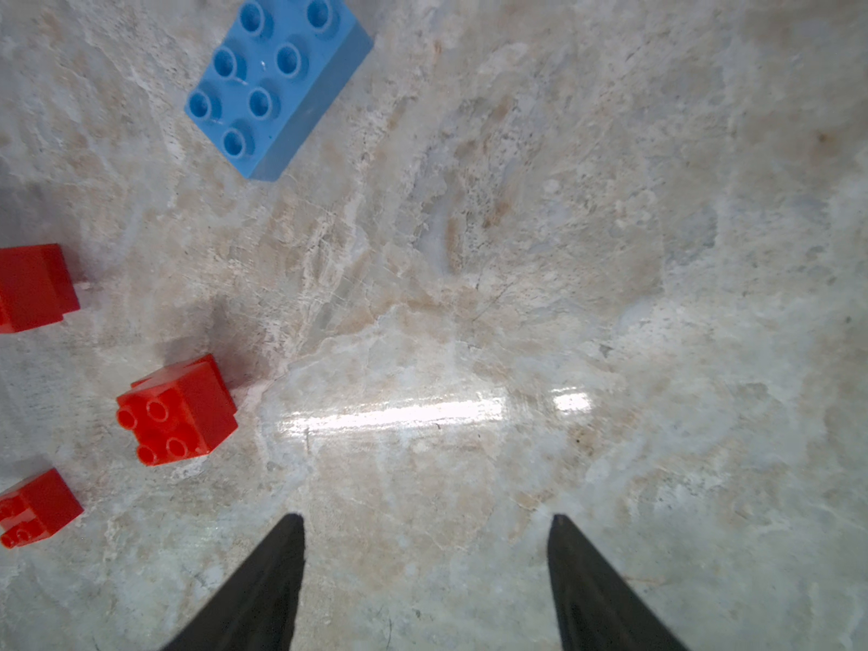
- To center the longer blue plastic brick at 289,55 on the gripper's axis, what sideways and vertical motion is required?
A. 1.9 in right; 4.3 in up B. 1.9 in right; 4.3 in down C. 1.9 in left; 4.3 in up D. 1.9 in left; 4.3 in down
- C. 1.9 in left; 4.3 in up
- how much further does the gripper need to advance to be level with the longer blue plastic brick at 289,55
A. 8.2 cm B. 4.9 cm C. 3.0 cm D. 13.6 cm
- A. 8.2 cm
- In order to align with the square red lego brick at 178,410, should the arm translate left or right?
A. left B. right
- A. left
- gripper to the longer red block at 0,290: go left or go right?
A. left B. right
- A. left
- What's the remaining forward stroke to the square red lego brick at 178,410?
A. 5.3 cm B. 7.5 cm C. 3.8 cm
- A. 5.3 cm
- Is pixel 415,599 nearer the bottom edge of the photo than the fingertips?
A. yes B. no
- A. yes
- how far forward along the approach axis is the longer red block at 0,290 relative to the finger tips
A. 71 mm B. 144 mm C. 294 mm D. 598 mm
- A. 71 mm
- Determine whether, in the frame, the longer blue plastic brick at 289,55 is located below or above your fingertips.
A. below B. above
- B. above
